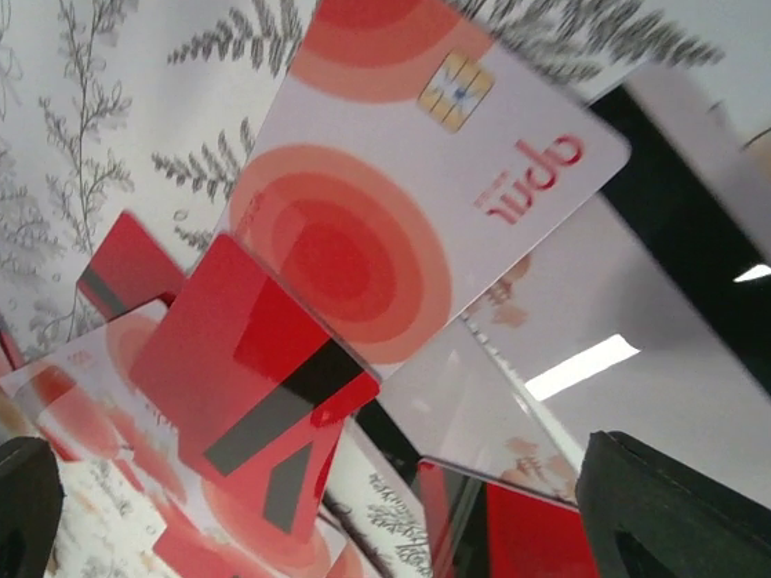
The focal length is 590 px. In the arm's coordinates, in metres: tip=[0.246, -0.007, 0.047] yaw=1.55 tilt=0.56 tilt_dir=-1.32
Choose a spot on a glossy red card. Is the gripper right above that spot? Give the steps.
Glossy red card: pixel (506, 535)
Going straight down, the gripper lands at: (427, 324)
Error right in the picture: about 0.025 m
Error up in the picture: about -0.057 m
Picture right, in the arm's axes = (cos(yaw), sin(yaw)) = (cos(1.55), sin(1.55)) = (0.021, 1.000)
Picture up, in the arm's axes = (-sin(yaw), cos(yaw)) = (-1.000, 0.021)
Move = error right * picture right + error up * picture up = 0.025 * (0.021, 1.000) + (-0.057) * (-1.000, 0.021) = (0.058, 0.024) m
New position = tip + move = (0.246, -0.007) + (0.058, 0.024) = (0.304, 0.017) m
Distance to move = sqrt(0.058^2 + 0.024^2) = 0.063 m
Lined up (within 0.02 m)? 0.063 >= 0.02, so no
